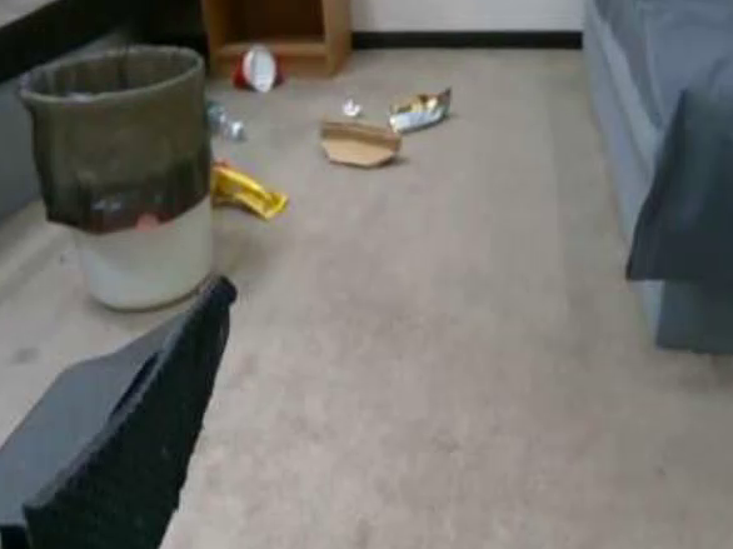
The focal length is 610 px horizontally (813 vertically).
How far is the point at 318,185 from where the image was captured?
4.337 feet

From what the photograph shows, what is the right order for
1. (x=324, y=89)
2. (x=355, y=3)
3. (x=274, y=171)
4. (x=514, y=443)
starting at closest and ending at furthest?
(x=514, y=443)
(x=274, y=171)
(x=324, y=89)
(x=355, y=3)

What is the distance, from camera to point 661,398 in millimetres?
718

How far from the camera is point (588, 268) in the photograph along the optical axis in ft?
3.183

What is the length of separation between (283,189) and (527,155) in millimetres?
540

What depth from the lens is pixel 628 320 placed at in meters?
0.848

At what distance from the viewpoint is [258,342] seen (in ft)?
2.975

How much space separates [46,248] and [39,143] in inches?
12.49

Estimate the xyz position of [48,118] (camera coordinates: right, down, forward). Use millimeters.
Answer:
(-425, -157, 894)

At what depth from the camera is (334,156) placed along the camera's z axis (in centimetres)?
141.5

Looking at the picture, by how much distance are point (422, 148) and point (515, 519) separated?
3.052 ft

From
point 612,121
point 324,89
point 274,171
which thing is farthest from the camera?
point 324,89

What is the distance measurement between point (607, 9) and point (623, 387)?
27.67 inches

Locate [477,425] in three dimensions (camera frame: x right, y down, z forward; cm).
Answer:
(13.6, 13.8, 72.4)

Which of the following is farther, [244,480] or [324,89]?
[324,89]

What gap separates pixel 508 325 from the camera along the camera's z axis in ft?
2.880

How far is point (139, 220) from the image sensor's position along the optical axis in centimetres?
92.7

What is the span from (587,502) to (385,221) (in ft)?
2.082

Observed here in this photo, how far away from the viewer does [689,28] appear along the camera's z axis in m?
0.797

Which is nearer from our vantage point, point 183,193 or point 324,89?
point 183,193

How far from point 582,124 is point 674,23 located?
2.226ft

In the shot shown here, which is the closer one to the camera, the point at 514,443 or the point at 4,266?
the point at 514,443

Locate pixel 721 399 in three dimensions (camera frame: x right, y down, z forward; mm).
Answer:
(439, 115, 697)
